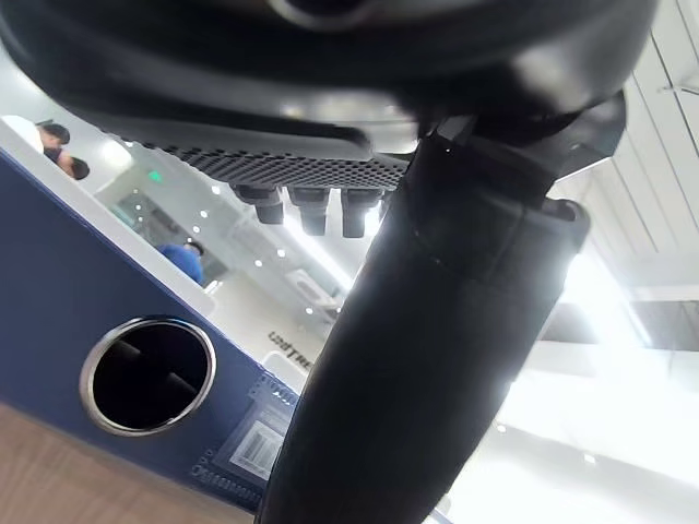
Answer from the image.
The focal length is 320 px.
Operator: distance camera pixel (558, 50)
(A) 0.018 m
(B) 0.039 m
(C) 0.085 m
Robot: B
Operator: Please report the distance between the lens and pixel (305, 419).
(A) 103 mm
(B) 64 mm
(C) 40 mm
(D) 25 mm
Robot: B
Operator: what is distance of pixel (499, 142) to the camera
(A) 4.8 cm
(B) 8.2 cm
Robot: A
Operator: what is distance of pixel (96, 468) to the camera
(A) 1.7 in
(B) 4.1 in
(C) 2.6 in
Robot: B
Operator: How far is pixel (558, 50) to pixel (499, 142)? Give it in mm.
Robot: 12 mm
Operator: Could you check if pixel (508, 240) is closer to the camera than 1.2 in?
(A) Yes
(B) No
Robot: B
